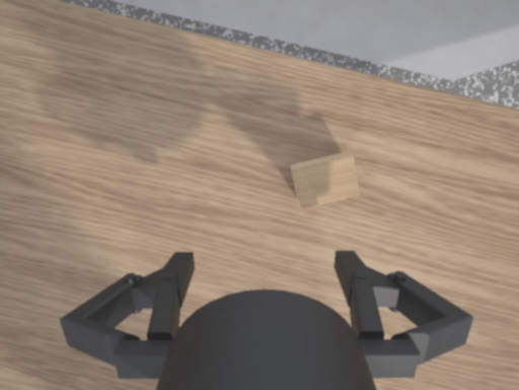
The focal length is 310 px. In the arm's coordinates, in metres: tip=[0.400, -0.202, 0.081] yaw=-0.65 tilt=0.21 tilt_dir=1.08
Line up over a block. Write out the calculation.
Block: at (325, 180)
Spot straight below the gripper: (266, 228)
Offset right in the image ≈ 0.032 m
Offset up in the image ≈ 0.034 m
Image right, in the arm's axes = (cos(yaw), sin(yaw)) = (cos(-0.65), sin(-0.65)) = (0.796, -0.605)
Image up, in the arm's axes = (-sin(yaw), cos(yaw)) = (0.605, 0.796)
Move = offset right · image right + offset up · image up = 0.032 · (0.796, -0.605) + 0.034 · (0.605, 0.796) = (0.046, 0.008) m
Goal = tip + move = (0.400, -0.202) + (0.046, 0.008) = (0.446, -0.194) m
Length of the move = √(0.046² + 0.008²) = 0.047 m
Lined up already (within 0.02 m)? 0.047 ≥ 0.02, so no
